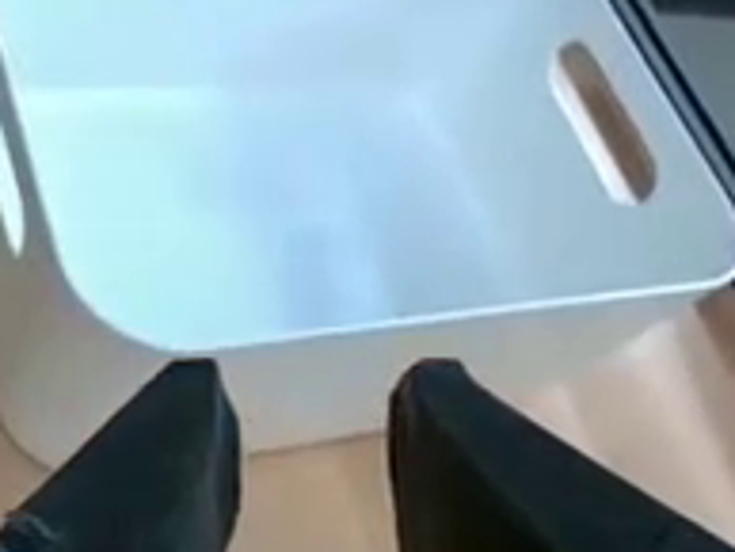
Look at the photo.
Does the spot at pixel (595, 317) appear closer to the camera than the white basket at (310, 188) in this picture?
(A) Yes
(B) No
(A)
